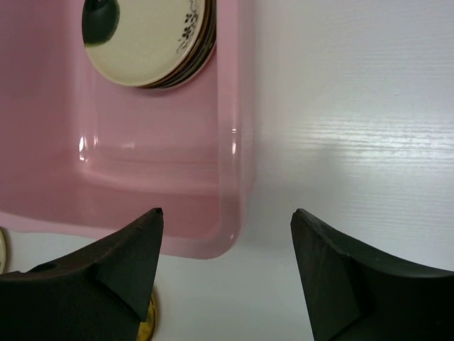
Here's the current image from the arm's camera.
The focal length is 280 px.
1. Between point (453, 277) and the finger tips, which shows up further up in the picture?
The finger tips are further up in the picture.
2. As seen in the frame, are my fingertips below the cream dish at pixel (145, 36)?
Yes.
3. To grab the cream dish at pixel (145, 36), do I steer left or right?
Left, as far as I can tell.
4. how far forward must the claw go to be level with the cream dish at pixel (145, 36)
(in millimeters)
Approximately 224 millimeters.
